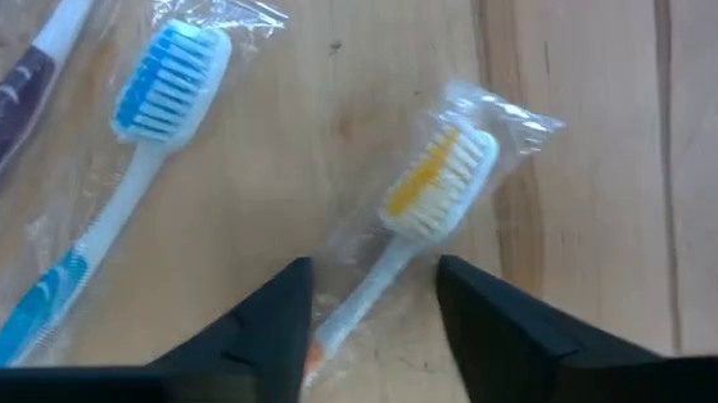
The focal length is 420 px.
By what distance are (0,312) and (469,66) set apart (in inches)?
5.50

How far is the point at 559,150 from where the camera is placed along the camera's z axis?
0.338ft

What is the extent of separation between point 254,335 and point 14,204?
8.5cm

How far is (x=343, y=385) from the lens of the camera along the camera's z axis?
109mm

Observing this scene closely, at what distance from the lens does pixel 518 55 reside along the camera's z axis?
0.100 metres

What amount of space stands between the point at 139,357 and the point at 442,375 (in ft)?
0.269

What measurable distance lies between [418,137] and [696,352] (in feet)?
0.300

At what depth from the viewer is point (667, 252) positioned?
107 millimetres

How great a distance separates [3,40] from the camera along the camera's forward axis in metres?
0.097

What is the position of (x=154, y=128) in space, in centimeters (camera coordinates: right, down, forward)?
(-4.8, -1.7, 9.7)

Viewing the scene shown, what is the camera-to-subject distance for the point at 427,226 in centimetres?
10.3

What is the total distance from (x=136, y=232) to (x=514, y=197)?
97 millimetres

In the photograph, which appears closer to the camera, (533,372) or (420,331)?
(533,372)

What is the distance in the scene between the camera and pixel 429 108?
101mm

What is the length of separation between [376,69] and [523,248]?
2.25 inches

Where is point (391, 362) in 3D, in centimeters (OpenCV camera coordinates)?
(0.8, 4.2, 10.9)

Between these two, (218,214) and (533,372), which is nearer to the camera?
(533,372)

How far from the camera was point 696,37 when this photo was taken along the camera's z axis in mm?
100

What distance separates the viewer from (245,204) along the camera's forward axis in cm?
10.3

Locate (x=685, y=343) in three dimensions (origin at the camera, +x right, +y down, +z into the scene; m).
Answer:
(0.084, 0.037, 0.109)
